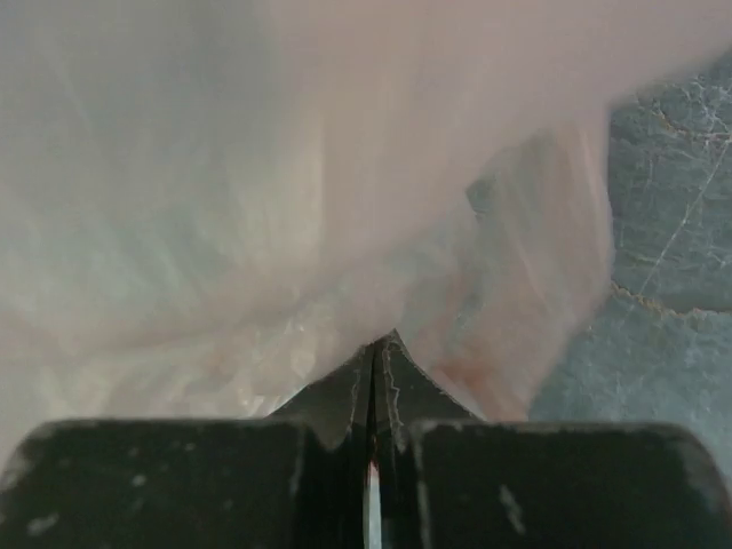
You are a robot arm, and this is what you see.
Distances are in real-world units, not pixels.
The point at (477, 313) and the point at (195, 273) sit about 128 millimeters from each other.
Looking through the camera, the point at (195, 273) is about 228 millimeters away.
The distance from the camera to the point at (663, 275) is 172 millimeters.
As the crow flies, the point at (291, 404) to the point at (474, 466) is 58 millimeters.
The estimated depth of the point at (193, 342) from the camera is 227 millimeters.
